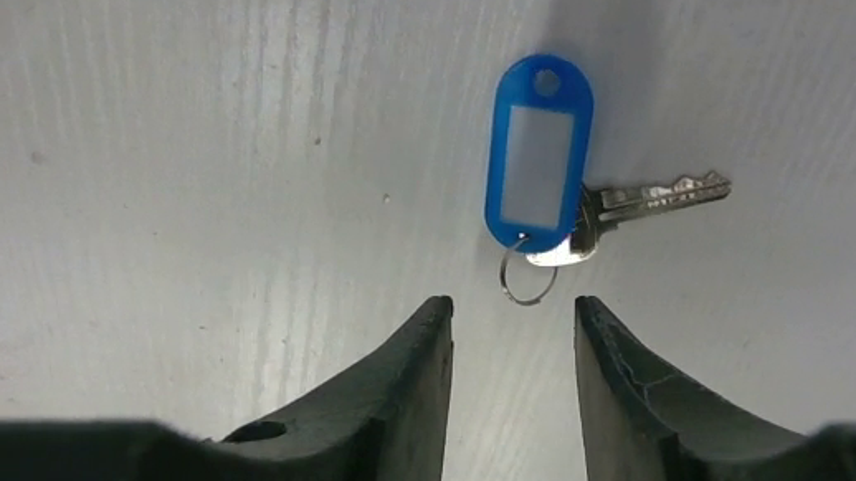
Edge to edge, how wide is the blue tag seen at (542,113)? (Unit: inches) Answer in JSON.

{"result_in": 0.8}

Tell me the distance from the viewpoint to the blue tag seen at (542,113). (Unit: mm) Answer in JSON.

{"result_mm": 143}

